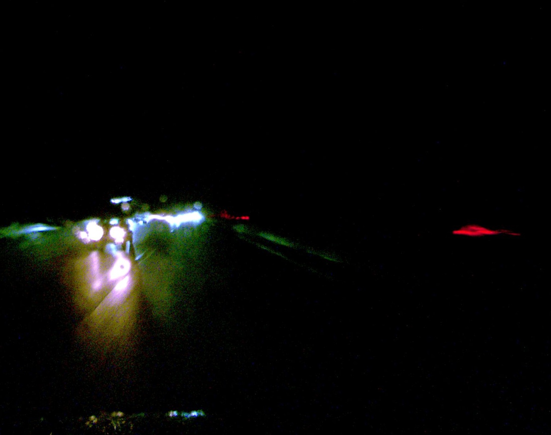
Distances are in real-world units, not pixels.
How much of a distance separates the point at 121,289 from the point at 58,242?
16.9m

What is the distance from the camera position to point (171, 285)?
8.50 m

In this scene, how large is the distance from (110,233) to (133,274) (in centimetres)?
790

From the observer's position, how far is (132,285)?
8.36 meters

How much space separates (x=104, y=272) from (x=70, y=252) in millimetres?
6588

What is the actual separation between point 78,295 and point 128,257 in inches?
264

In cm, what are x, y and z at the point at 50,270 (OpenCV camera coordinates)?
(-690, 166, 1057)

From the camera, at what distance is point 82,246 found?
1850 cm

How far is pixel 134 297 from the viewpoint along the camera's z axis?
7.16m

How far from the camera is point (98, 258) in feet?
43.6

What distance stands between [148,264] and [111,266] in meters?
1.22

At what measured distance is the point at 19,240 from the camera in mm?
24126

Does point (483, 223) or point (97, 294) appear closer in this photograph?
point (97, 294)

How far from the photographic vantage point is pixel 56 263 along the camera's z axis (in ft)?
39.6

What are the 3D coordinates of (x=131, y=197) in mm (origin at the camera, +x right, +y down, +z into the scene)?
(-16199, -2232, 40650)

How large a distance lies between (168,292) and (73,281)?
10.3ft

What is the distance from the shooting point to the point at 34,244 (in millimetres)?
20125

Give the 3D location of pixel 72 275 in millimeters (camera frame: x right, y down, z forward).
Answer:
(-5588, 1632, 9632)

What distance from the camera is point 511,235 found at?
22.5m
